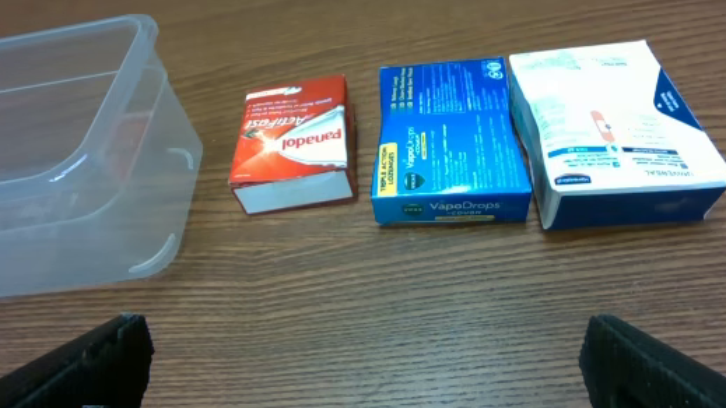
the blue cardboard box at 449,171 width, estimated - 74 millimetres
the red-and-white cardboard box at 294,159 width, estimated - 73 millimetres
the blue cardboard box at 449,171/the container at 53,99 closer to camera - the blue cardboard box
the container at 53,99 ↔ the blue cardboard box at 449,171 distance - 268 millimetres
